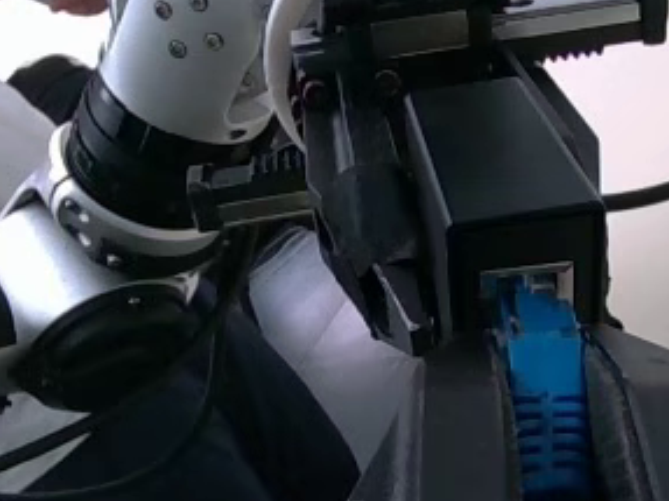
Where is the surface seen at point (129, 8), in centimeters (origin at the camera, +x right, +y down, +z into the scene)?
(-5.4, -6.5, 25.7)

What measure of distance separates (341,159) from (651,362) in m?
0.07

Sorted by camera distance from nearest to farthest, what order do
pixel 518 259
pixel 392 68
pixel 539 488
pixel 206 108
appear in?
pixel 539 488 < pixel 518 259 < pixel 392 68 < pixel 206 108

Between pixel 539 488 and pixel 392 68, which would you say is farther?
pixel 392 68

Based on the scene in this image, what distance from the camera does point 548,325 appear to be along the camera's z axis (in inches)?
3.83

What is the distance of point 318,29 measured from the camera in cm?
16.5

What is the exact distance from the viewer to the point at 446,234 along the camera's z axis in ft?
0.34

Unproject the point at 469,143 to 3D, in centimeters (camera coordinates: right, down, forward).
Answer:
(1.8, -1.4, 12.2)

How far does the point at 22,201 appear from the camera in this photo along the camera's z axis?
13.13 inches

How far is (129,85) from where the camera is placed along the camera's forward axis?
0.27m

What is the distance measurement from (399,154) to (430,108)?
1.1cm

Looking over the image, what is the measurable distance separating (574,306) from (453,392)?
39mm

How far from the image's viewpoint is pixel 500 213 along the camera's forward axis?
0.345ft

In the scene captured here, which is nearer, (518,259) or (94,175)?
(518,259)

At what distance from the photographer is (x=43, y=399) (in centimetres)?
33.6

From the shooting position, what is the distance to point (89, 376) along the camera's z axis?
327mm
